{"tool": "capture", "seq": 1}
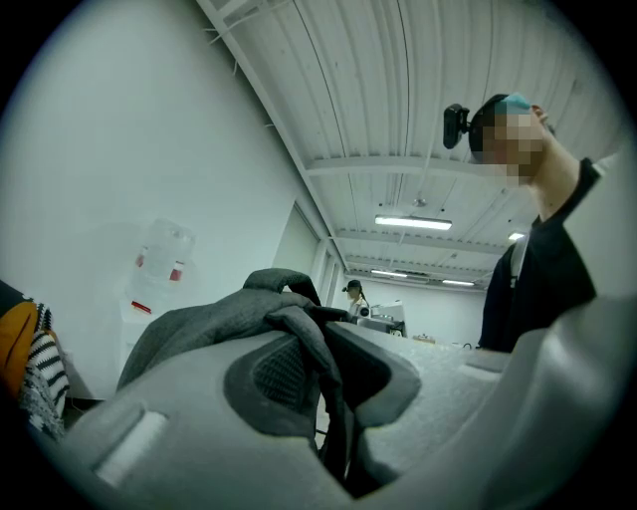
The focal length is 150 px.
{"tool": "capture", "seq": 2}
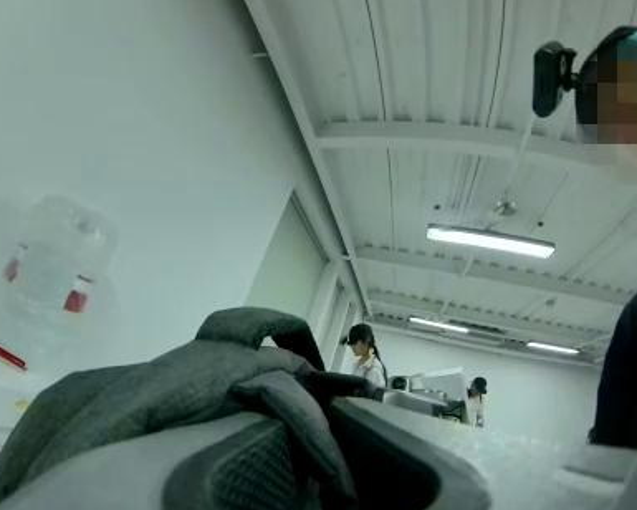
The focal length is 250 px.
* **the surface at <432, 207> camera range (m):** 2.32
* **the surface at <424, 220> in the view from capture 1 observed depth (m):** 1.85
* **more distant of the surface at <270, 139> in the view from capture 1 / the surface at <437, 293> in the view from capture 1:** surface at <437, 293> in the view from capture 1
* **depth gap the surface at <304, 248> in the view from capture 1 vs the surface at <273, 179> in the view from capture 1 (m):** 1.25
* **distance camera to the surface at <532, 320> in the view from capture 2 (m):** 3.58
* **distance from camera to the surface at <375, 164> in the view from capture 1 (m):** 1.48
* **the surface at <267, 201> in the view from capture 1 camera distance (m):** 1.52
